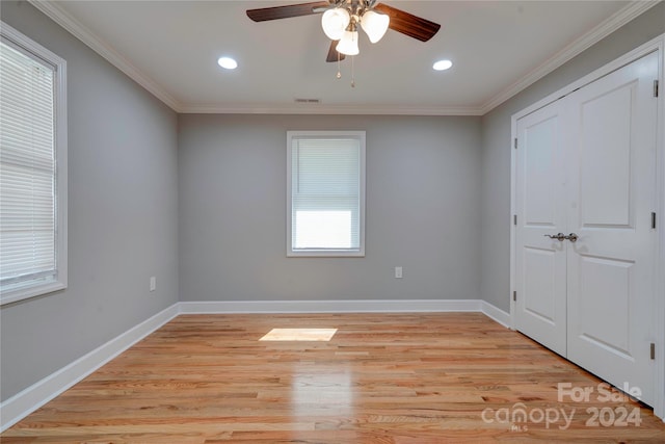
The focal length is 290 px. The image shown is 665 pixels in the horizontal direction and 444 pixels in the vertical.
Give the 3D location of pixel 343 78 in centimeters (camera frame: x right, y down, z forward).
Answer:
(10, -136, 276)

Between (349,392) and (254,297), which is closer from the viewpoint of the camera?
(349,392)

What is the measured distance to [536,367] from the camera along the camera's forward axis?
2238mm

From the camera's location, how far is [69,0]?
180 centimetres

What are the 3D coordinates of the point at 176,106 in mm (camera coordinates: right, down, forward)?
(-1809, -1334, 3373)

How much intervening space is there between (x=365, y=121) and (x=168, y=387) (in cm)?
319

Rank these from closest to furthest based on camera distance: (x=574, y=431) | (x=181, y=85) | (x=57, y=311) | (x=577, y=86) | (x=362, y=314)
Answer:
(x=574, y=431) → (x=57, y=311) → (x=577, y=86) → (x=181, y=85) → (x=362, y=314)

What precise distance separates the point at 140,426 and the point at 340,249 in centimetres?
243

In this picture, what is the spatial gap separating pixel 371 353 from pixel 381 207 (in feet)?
5.62

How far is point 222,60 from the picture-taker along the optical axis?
8.08 feet

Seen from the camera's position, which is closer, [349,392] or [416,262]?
[349,392]

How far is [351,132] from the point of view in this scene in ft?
11.6

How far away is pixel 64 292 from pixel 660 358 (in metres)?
3.69

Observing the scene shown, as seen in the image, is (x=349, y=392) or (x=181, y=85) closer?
(x=349, y=392)

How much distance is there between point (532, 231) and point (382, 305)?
1.77 meters

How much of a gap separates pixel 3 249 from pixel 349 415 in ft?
7.03

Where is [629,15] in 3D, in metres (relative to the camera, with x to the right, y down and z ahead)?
(1.86, -1.30, 1.83)

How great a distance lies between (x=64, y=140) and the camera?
194cm

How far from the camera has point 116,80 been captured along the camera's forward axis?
2.45m

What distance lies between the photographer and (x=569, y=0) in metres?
1.79

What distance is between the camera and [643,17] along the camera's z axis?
1.78 metres

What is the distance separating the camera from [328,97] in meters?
3.21

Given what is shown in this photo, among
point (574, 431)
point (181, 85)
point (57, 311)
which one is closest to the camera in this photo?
point (574, 431)
